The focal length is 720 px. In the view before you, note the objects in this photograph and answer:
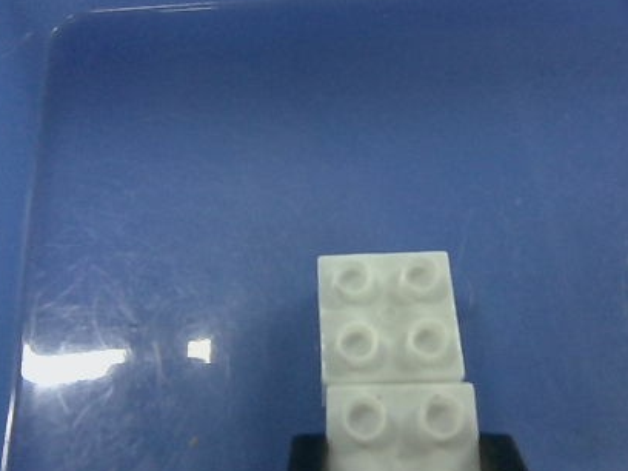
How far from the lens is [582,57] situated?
0.770ft

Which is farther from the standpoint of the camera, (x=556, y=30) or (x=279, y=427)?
(x=556, y=30)

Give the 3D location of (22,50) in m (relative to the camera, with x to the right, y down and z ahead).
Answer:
(-0.090, -0.057, 0.225)

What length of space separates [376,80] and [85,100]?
92mm

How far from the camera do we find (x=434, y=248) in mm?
199

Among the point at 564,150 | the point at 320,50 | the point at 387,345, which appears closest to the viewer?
the point at 387,345

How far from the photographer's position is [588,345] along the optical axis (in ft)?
0.604

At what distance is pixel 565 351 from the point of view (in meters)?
0.183

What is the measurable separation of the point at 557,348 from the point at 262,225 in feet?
0.284

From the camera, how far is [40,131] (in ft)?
0.719

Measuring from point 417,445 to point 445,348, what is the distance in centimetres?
2.2

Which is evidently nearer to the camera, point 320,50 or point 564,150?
point 564,150

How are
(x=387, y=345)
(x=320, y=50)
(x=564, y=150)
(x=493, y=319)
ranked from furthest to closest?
(x=320, y=50), (x=564, y=150), (x=493, y=319), (x=387, y=345)

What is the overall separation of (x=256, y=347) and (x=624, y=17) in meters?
0.172

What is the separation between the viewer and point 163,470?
0.559 ft

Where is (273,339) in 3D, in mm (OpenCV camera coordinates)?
(-10, 27, 186)

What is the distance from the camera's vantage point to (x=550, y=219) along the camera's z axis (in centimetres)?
20.3

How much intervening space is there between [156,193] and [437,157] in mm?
84

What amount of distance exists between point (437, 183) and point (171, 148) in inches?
3.16

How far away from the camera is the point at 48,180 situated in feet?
0.693

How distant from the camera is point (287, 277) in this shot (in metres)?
0.195

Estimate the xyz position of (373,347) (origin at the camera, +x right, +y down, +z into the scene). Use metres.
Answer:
(0.013, 0.025, 0.161)

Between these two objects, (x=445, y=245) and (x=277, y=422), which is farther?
(x=445, y=245)
